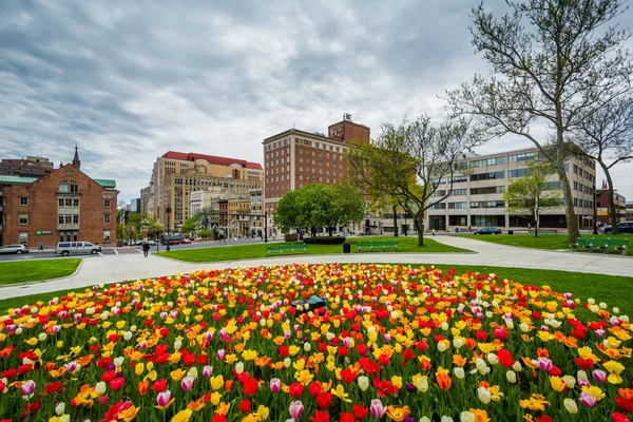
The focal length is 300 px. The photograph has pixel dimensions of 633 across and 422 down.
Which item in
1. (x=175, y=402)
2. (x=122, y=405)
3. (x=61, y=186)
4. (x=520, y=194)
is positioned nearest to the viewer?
(x=122, y=405)

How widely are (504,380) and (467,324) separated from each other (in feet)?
4.40

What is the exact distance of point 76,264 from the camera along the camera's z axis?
68.8 ft

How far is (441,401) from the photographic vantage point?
9.24 feet

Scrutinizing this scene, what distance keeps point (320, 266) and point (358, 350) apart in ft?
26.1

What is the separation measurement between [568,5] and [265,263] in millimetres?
27678

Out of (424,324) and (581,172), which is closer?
(424,324)

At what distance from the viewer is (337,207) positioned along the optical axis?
42500 mm

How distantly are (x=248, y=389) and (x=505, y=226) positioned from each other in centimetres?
8622

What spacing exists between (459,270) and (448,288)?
652 cm

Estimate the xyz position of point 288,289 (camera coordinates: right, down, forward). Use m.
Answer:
(-0.75, 2.11, 8.18)

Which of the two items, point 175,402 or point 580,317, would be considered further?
point 580,317

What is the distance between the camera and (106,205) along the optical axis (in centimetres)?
6169

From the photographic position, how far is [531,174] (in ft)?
149

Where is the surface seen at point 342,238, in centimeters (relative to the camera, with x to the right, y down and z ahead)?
(325, 352, 3834)

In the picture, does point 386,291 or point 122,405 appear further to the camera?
point 386,291

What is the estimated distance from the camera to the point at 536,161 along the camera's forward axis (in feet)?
131

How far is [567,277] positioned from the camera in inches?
420

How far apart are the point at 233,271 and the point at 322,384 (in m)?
9.10

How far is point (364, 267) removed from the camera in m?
11.7

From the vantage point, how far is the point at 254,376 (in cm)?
368

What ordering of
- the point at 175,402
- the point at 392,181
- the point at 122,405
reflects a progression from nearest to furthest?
the point at 122,405 < the point at 175,402 < the point at 392,181

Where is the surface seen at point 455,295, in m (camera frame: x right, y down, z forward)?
(3.06, 1.87, 6.71)
